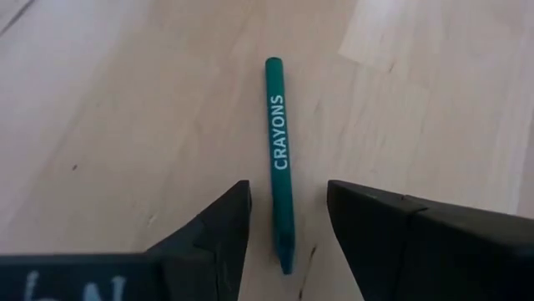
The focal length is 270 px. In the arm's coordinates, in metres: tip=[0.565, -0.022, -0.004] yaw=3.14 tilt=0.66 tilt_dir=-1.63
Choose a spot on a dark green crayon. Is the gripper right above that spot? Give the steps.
Dark green crayon: pixel (279, 150)
Spot straight below the gripper: (293, 194)
Error right in the image: about -0.006 m
Error up in the image: about 0.017 m
Image right, in the arm's axes = (cos(yaw), sin(yaw)) = (cos(3.14), sin(3.14)) = (-1.000, 0.002)
Image up, in the arm's axes = (-sin(yaw), cos(yaw)) = (-0.002, -1.000)
Move = error right * image right + error up * image up = -0.006 * (-1.000, 0.002) + 0.017 * (-0.002, -1.000) = (0.006, -0.017) m
Target = tip + move = (0.565, -0.022) + (0.006, -0.017) = (0.571, -0.039) m
Distance to move = sqrt(0.006^2 + (-0.017)^2) = 0.018 m
Lined up (within 0.02 m)? 0.018 < 0.02, so yes
